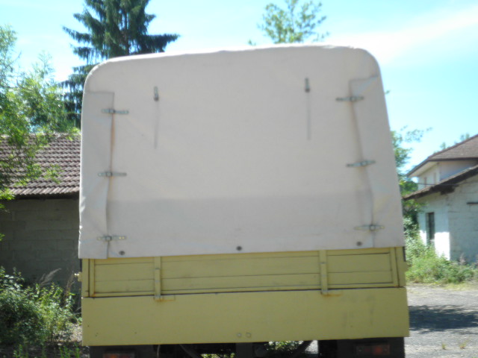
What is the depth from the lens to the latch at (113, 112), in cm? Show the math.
Opposite edges: (101, 110), (128, 112)
Physical span across the view ≈ 20.5 cm
Span in pixels = √((128 − 101)² + (112 − 110)²) = 27 px
Focal length ≈ 650 px
Depth = focal length × physical span / span in pixels = 650 × 20.5 / 27 = 493.5 cm
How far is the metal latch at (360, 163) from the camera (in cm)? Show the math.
Opposite edges: (345, 165), (375, 161)
Physical span across the view ≈ 22.1 cm
Span in pixels = √((375 − 345)² + (165 − 161)²) = 30 px
Depth = focal length × physical span / span in pixels = 650 × 22.1 / 30 = 478.8 cm
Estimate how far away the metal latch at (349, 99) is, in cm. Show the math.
Opposite edges: (335, 98), (363, 98)
Physical span across the view ≈ 20.7 cm
Span in pixels = 363 − 335 = 28 px
Depth = focal length × physical span / span in pixels = 650 × 20.7 / 28 = 480.5 cm
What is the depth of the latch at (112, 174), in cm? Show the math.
Opposite edges: (97, 174), (126, 174)
Physical span across the view ≈ 21.7 cm
Span in pixels = 126 − 97 = 29 px
Depth = focal length × physical span / span in pixels = 650 × 21.7 / 29 = 486.4 cm
